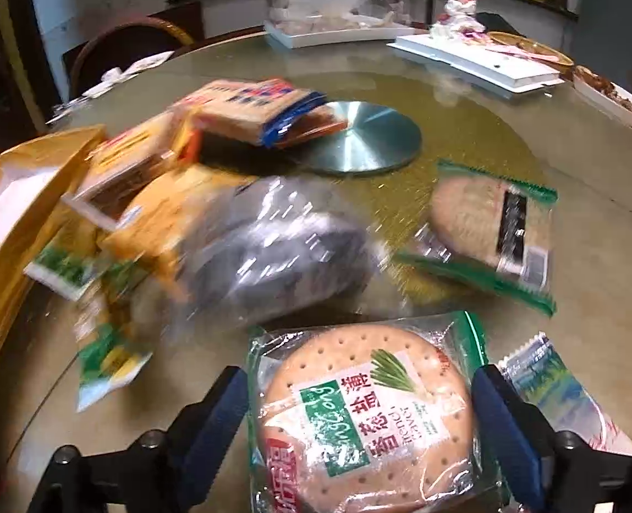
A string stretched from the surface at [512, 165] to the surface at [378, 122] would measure 117 millimeters.
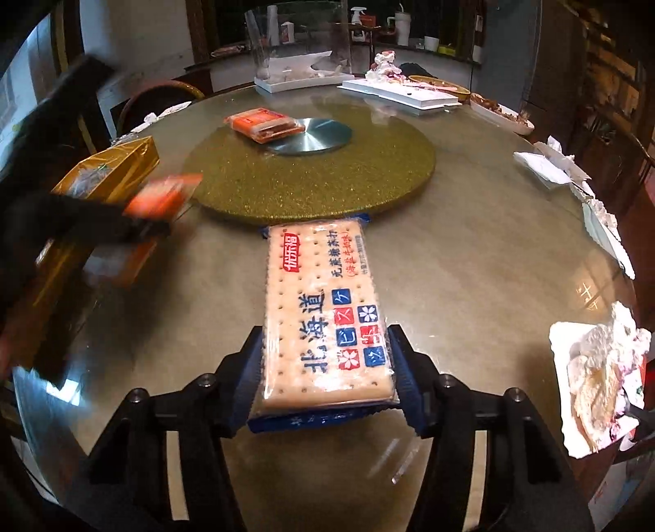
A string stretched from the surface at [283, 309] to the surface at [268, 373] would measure 31 millimeters.
